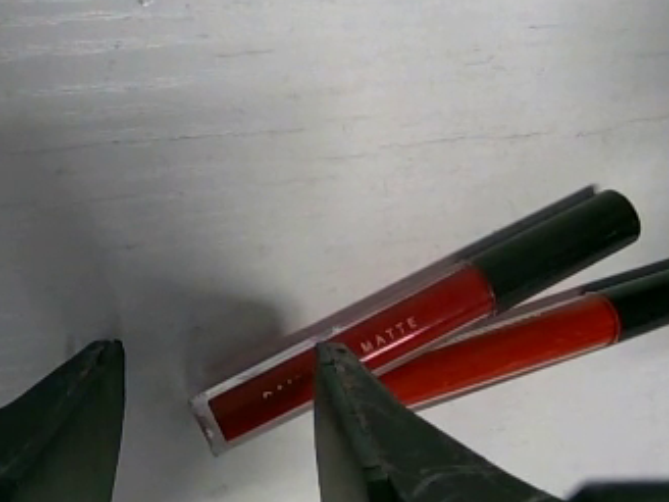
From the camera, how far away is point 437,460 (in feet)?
0.29

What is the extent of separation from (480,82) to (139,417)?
0.09 metres

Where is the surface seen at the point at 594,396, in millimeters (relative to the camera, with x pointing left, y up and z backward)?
(-71, -40, -228)

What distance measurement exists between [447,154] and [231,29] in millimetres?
54

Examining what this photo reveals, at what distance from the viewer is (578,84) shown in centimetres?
17.2

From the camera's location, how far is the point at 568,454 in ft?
0.77

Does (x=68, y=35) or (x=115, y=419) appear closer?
(x=68, y=35)

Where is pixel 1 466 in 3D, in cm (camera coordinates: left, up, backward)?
(3.6, -2.3, -8.3)

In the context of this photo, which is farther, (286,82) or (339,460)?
(286,82)

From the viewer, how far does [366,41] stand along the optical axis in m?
0.14

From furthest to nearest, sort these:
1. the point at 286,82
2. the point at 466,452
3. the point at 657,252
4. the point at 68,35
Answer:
the point at 657,252
the point at 286,82
the point at 68,35
the point at 466,452

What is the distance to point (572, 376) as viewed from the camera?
21.8 cm

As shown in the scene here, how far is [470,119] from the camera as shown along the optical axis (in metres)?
0.16

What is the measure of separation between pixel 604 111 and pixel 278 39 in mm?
80

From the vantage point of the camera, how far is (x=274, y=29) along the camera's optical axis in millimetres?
134

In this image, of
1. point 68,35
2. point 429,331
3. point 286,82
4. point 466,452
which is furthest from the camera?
point 429,331

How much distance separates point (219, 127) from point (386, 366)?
6.4cm

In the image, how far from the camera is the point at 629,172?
19.1cm

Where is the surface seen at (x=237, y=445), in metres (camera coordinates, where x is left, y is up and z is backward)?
(0.021, -0.043, -0.174)

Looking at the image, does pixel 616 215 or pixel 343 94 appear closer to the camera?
pixel 343 94

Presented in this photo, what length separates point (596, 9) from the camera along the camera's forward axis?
165 millimetres

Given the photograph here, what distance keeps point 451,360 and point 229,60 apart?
3.40 inches

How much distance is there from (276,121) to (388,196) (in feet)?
0.10
